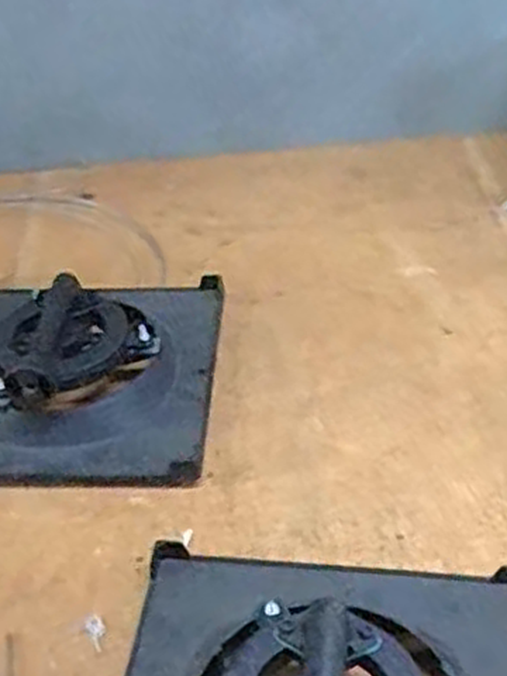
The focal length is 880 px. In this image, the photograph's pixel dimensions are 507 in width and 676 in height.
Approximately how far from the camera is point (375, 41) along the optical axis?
124.1 centimetres

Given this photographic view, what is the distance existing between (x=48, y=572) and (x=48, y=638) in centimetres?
6.4

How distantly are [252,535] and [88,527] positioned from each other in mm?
145

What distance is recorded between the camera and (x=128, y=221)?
1.168 meters

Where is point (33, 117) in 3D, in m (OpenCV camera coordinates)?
(-0.350, -0.347, 1.417)

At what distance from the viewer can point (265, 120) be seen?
52.45 inches

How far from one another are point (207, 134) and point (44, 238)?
33.8 centimetres

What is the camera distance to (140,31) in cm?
126.5

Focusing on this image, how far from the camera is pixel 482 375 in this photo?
893mm

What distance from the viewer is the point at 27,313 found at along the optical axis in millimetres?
928

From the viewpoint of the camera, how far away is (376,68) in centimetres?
126.5

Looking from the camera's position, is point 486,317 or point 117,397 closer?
point 117,397

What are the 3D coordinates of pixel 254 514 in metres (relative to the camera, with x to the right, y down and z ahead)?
(0.000, 0.156, 0.767)

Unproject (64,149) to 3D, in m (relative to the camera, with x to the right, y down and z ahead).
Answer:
(-0.303, -0.298, 1.424)

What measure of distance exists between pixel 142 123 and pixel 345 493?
0.806 metres

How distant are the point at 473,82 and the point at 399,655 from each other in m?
0.905

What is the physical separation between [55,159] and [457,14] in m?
0.646

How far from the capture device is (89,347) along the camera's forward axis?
0.880m

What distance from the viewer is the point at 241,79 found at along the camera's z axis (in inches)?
51.08
